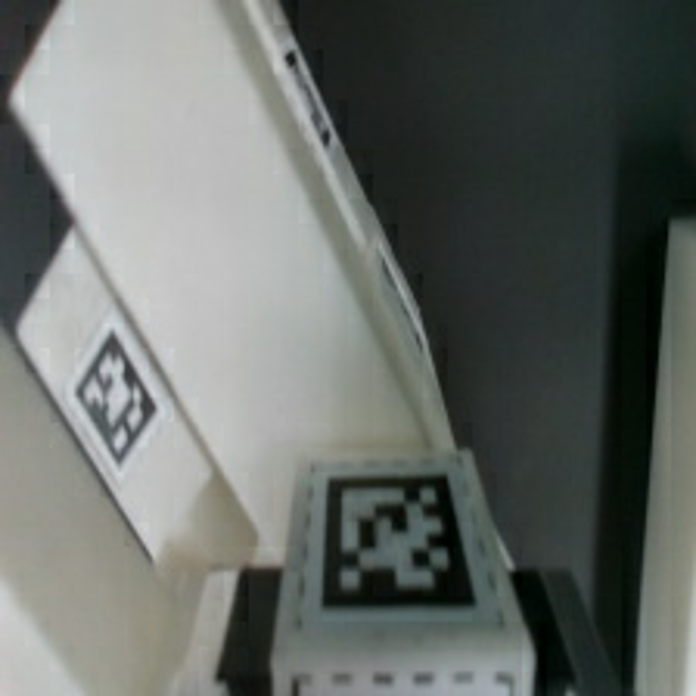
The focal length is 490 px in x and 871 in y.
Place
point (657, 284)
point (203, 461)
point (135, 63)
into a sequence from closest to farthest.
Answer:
point (135, 63)
point (203, 461)
point (657, 284)

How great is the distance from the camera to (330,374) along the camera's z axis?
9.1 cm

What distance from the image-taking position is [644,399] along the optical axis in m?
0.196

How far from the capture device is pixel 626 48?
0.567 feet

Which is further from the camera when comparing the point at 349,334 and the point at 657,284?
the point at 657,284

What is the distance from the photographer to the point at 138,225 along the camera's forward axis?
87 millimetres

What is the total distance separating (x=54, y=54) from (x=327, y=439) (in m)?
0.060

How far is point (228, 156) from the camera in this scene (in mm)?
85

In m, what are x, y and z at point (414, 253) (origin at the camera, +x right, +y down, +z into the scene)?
(0.023, -0.019, 0.185)

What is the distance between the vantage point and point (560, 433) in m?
0.198

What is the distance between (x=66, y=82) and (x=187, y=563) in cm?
11.0

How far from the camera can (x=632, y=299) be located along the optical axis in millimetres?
189

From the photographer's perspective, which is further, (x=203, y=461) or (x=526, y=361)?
(x=526, y=361)

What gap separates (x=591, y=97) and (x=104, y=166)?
0.160 m

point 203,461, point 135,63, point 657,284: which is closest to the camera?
point 135,63

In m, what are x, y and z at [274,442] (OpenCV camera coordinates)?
(-0.015, 0.011, 0.094)

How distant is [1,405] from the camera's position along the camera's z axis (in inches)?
4.01

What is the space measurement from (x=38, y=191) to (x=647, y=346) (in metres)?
0.232

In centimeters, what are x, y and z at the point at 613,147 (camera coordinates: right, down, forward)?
(9.4, -4.0, 17.9)

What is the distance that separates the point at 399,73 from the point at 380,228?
0.032 meters

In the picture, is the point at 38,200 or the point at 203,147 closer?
the point at 203,147

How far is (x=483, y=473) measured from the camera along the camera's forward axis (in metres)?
0.201

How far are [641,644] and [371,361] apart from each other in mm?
185
